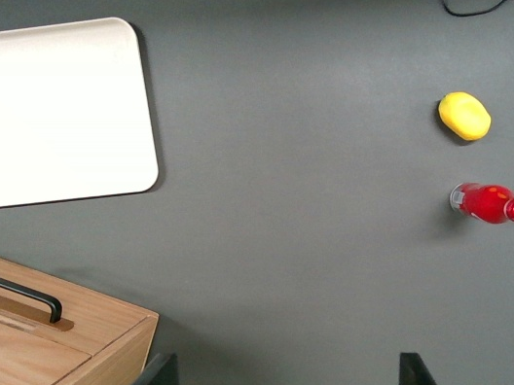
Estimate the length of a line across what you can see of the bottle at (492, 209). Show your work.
Actual span: about 4.9 cm
Endpoints: (491, 224), (495, 185)
Span in pixels = sqrt((495 - 491)^2 + (224 - 185)^2) = 39 px
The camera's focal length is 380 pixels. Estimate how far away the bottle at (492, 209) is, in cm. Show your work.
Depth = focal length * actual span / span in pixels = 380 * 4.9 / 39 = 47.7 cm
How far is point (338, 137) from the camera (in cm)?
58.6
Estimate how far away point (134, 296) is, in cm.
63.2
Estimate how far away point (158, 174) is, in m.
0.600
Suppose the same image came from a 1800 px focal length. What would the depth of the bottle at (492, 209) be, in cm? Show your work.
Depth = focal length * actual span / span in pixels = 1800 * 4.9 / 39 = 226.2 cm
